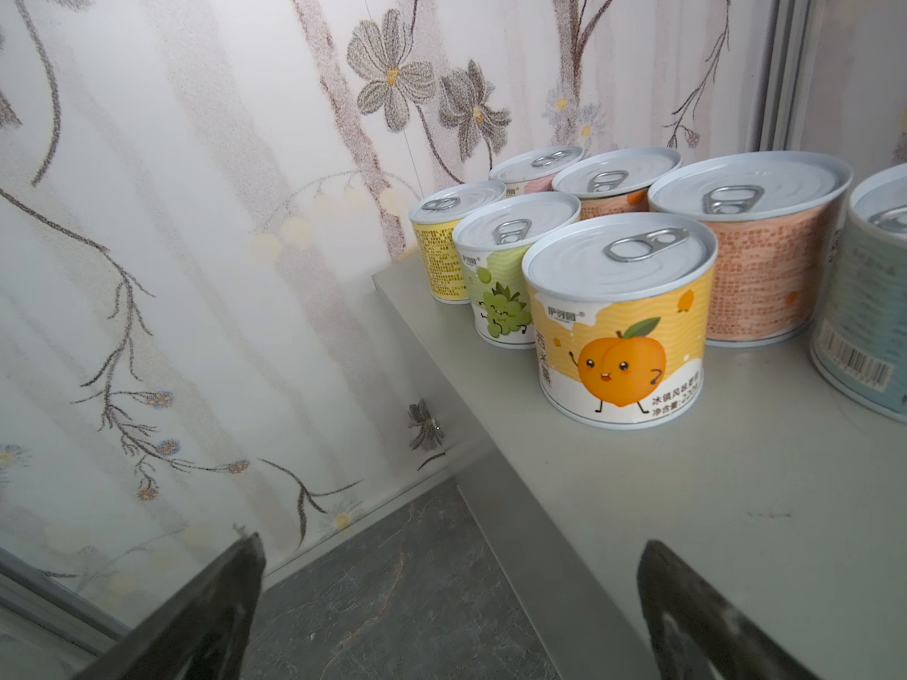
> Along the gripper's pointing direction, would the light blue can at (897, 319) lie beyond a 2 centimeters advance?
Yes.
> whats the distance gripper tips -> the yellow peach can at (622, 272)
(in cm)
11.7 centimeters.
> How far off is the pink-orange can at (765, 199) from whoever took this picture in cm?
16.4 centimeters.
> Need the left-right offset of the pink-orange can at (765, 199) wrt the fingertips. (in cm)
Right 14.0 centimeters.
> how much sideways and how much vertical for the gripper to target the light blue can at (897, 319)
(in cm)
Right 14.5 centimeters; up 3.8 centimeters.
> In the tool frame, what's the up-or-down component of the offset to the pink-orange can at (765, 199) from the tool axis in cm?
Up 6.3 centimeters.
